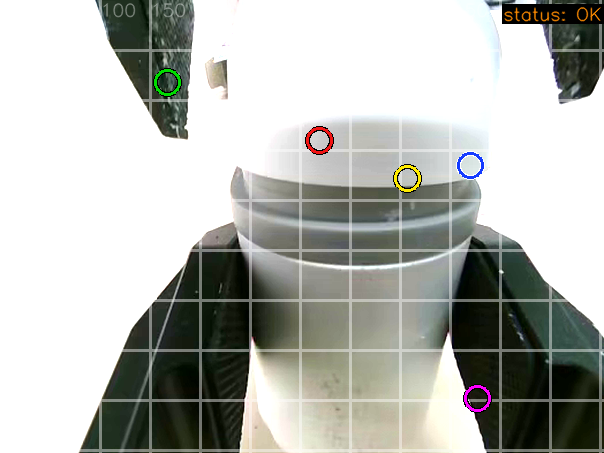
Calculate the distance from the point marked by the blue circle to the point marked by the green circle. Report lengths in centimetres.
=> 4.9 cm.
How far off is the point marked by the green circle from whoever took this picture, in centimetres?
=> 7.3 cm.
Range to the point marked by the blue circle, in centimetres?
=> 6.3 cm.
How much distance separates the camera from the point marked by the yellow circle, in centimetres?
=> 6.0 cm.
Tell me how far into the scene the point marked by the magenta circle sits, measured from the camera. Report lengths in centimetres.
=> 7.8 cm.
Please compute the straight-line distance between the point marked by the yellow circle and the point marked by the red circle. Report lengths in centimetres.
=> 1.3 cm.
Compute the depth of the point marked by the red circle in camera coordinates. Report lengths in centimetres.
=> 5.9 cm.
